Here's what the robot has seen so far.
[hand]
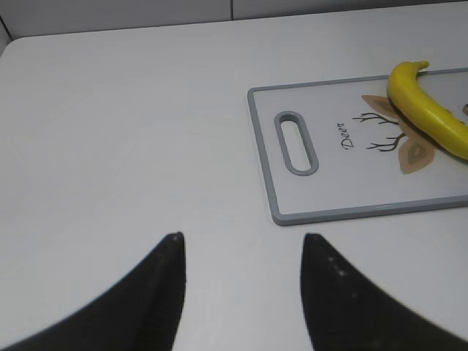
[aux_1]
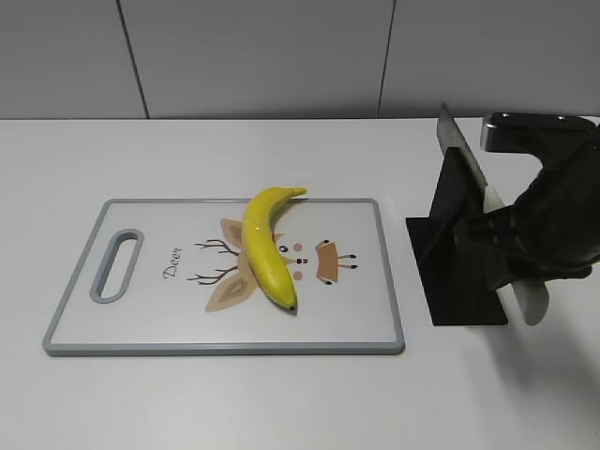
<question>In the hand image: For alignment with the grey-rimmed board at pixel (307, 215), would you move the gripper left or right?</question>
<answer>Right</answer>
